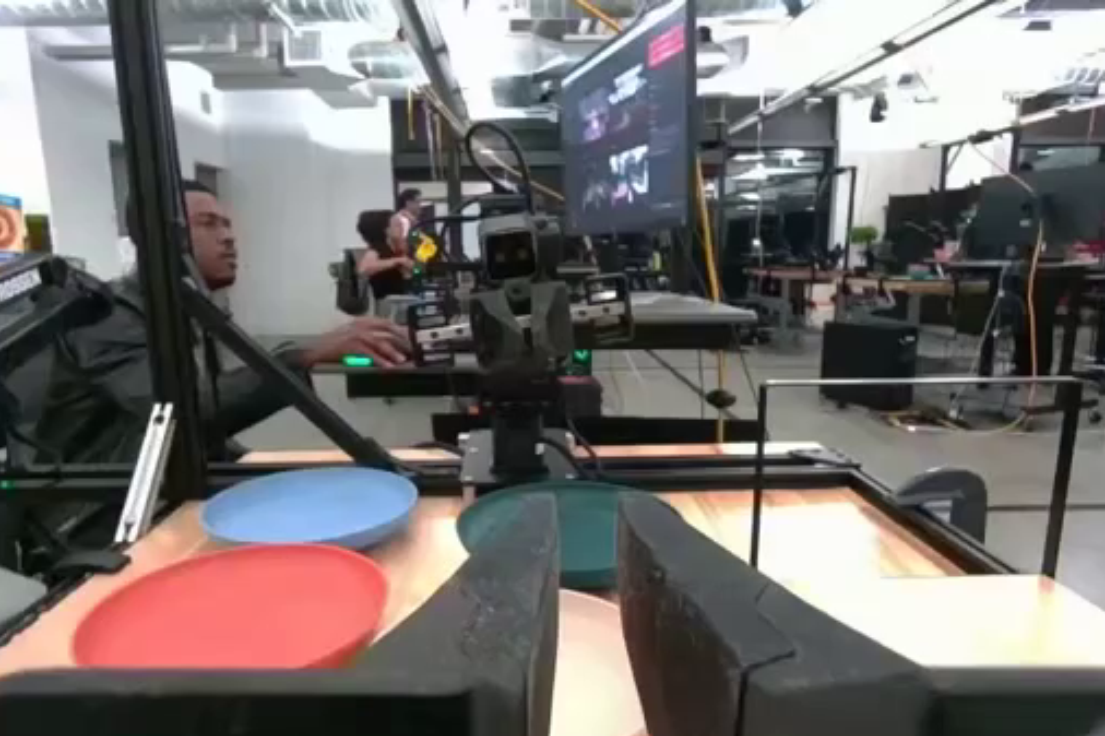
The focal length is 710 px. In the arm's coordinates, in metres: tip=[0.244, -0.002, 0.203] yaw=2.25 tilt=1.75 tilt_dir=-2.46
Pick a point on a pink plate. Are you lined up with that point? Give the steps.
Pink plate: at (597, 717)
Going straight down, the gripper lands: below the image
Gap right in the image ≈ 0.032 m
Gap up in the image ≈ 0.264 m
Image right, in the arm's axes = (cos(yaw), sin(yaw)) = (cos(2.25), sin(2.25)) = (-0.628, 0.778)
Image up, in the arm's axes = (-sin(yaw), cos(yaw)) = (-0.778, -0.628)
Move = gap right × image right + gap up × image up = 0.032 × (-0.628, 0.778) + 0.264 × (-0.778, -0.628) = (-0.225, -0.141) m
New position = tip + move = (0.244, -0.002) + (-0.225, -0.141) = (0.019, -0.143) m
Distance to move = √((-0.225)² + (-0.141)²) = 0.266 m
Lined up (within 0.02 m)? 0.266 ≥ 0.02, so no
